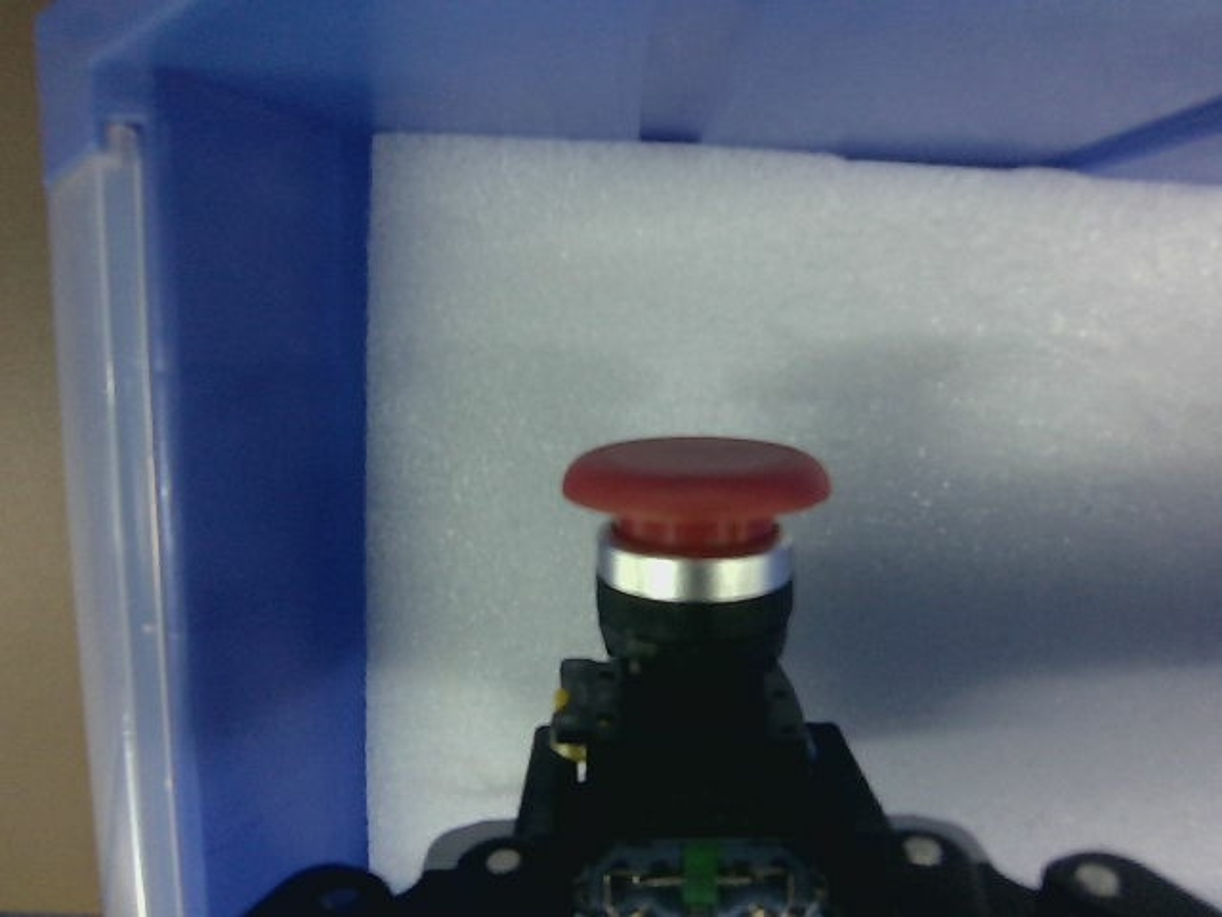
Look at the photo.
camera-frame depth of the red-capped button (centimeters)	12.3
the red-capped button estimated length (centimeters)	3.8
